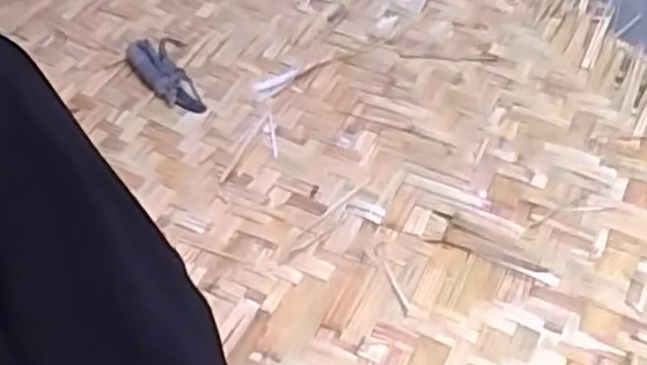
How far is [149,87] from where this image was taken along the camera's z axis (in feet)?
3.26

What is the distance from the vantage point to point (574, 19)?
113.5cm

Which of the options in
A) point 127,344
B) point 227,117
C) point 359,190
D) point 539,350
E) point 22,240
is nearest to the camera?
point 22,240

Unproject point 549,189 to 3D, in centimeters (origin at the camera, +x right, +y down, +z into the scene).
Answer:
(26.1, 0.8, 88.9)

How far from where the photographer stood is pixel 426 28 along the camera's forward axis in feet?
3.62

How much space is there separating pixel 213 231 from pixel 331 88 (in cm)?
28.1

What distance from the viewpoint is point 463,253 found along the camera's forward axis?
819 millimetres

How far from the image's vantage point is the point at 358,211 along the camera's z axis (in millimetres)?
857

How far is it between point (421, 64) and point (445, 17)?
125 millimetres

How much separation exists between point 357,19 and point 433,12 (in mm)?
116

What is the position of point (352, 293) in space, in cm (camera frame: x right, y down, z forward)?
(2.9, 11.3, 77.3)

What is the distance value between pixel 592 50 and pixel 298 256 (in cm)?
54.5

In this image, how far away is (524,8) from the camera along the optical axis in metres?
1.15

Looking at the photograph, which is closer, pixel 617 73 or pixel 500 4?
pixel 617 73

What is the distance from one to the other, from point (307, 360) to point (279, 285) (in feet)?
0.31

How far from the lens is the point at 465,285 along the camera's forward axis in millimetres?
789

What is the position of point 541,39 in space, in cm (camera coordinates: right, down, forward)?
(30.6, -20.0, 107.9)

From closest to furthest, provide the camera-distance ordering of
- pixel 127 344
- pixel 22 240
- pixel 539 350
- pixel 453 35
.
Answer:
pixel 22 240
pixel 127 344
pixel 539 350
pixel 453 35

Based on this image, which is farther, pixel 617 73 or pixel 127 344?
pixel 617 73

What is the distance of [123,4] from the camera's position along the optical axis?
1131 millimetres

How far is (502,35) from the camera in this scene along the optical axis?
3.580ft

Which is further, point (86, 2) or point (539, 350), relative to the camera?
point (86, 2)

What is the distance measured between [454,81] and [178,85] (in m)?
0.37
